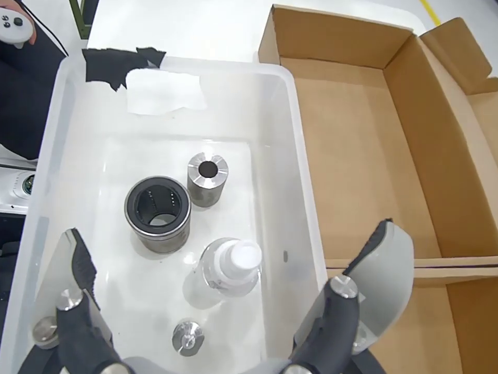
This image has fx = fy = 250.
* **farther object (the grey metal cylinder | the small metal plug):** grey metal cylinder
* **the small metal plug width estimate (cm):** 2
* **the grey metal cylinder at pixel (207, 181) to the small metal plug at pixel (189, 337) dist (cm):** 13
